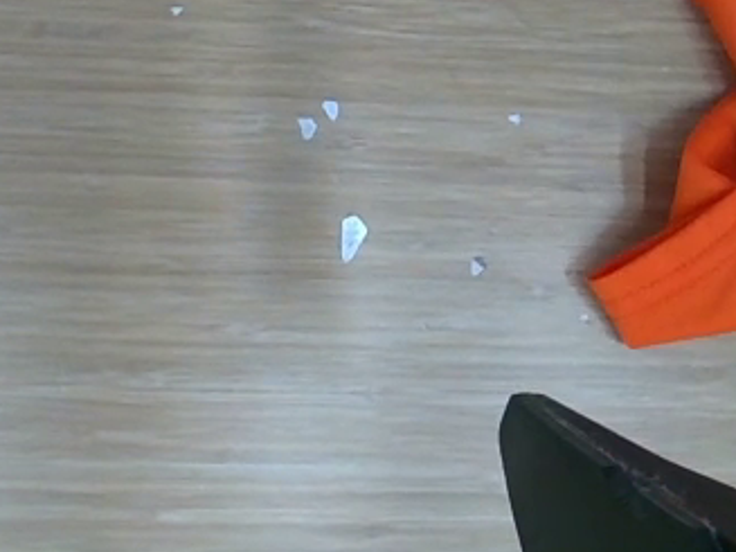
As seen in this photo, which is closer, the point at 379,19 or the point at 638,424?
the point at 379,19

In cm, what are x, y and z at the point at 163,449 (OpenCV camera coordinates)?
(-7.4, 6.2, 31.1)

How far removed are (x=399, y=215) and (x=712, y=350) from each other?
5.10 inches

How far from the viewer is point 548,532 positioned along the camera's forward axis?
0.131 meters

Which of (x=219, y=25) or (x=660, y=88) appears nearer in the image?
(x=219, y=25)

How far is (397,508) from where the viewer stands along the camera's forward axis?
32.9 centimetres

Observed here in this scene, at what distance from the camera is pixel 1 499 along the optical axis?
0.302 metres

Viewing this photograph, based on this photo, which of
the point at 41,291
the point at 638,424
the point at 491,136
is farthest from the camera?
the point at 638,424

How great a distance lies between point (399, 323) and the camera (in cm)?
32.1

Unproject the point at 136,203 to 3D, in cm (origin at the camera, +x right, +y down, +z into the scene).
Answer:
(-8.0, -2.5, 30.0)

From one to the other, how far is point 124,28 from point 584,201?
0.566ft

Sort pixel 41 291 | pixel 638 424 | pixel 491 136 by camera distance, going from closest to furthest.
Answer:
pixel 41 291 → pixel 491 136 → pixel 638 424

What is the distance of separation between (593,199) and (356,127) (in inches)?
3.52

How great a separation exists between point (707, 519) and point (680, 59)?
10.54 inches

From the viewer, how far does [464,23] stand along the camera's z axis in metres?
0.314

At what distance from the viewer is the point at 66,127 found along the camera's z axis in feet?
0.962

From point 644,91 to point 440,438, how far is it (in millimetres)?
144

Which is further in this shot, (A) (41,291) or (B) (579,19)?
(B) (579,19)

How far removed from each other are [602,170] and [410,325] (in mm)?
88

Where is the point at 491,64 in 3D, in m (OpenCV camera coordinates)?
(0.042, -0.074, 0.317)

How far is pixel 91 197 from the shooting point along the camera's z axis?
0.975 feet

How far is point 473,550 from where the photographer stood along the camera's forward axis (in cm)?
33.6

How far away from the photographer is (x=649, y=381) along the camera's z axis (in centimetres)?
34.1
